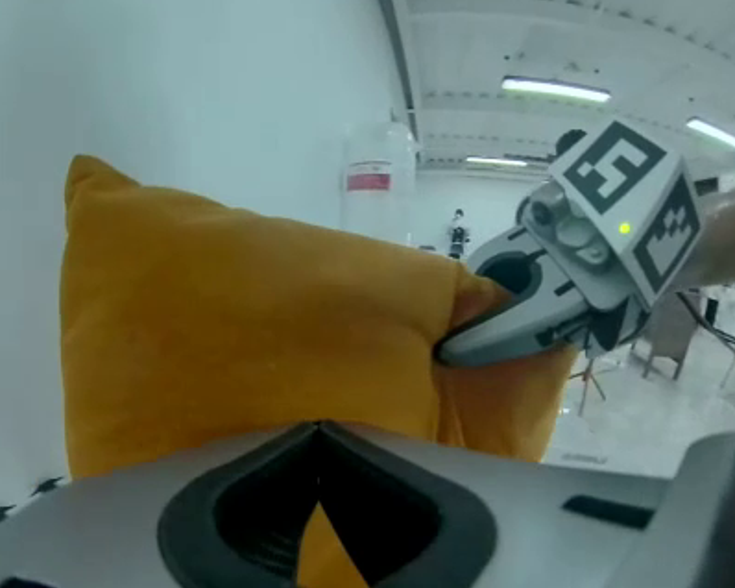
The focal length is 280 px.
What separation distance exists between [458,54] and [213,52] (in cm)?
322.3

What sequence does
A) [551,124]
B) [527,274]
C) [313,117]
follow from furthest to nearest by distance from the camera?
[551,124], [313,117], [527,274]

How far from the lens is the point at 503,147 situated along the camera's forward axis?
4951 mm

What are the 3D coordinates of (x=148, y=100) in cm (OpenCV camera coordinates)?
(-26.7, -25.0, 24.1)

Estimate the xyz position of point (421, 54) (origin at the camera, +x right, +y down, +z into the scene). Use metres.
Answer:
(0.676, -2.518, 2.438)

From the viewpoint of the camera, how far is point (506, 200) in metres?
5.596

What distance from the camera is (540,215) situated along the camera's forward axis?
0.183 metres

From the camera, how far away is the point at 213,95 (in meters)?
0.348

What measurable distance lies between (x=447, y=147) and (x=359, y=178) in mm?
5341

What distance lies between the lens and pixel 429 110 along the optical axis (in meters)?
3.615

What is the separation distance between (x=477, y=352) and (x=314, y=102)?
0.844 meters

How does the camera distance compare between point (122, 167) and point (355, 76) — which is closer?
point (122, 167)

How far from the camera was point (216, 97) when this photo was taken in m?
0.358

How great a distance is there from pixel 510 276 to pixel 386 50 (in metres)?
2.485

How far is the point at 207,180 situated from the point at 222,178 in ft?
0.121

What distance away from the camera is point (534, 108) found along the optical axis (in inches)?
126.83

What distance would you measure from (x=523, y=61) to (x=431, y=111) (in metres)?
1.570

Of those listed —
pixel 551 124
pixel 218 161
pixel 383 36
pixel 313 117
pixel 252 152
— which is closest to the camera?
pixel 218 161

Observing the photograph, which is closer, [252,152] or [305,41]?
[252,152]

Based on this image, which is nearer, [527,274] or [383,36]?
[527,274]

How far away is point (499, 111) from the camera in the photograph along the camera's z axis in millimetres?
3453

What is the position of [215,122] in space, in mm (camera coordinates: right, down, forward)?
(-239, -283, 367)

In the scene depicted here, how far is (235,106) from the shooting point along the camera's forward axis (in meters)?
0.405
